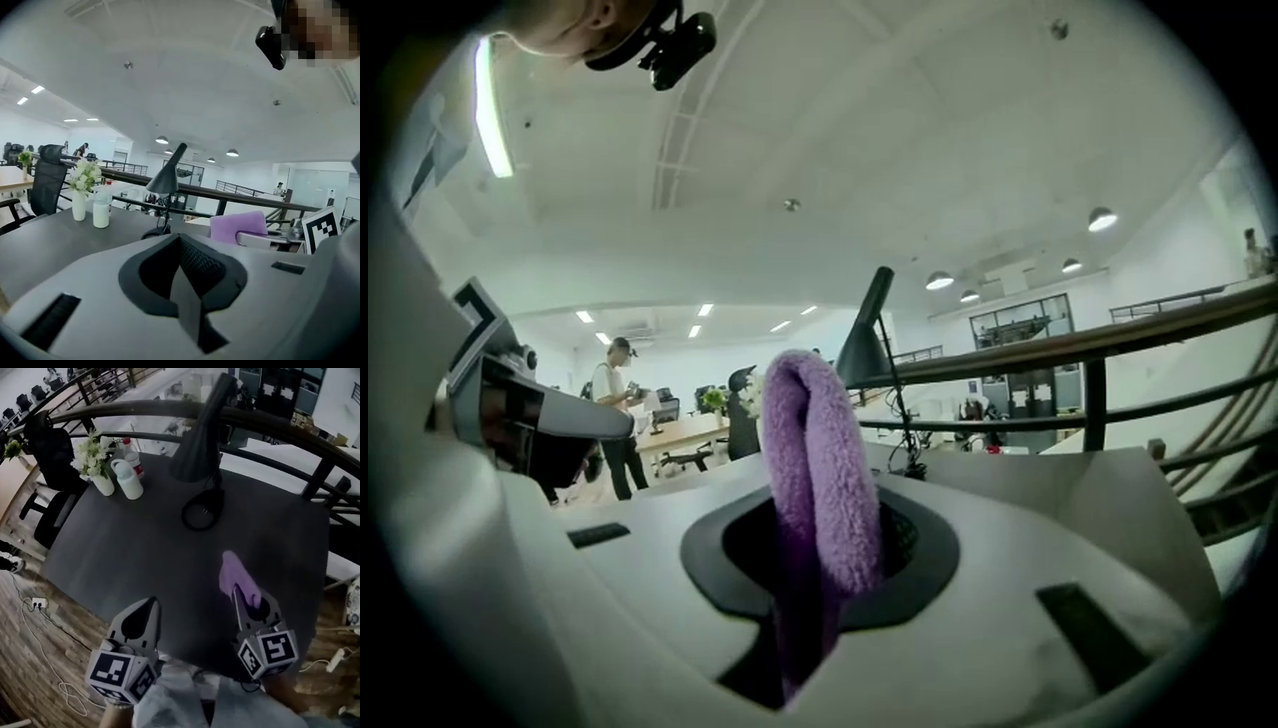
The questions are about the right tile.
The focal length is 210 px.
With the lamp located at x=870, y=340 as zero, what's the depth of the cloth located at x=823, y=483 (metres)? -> -0.36
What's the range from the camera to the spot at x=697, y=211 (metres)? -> 2.16
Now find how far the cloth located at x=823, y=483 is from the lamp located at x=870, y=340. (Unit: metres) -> 0.38
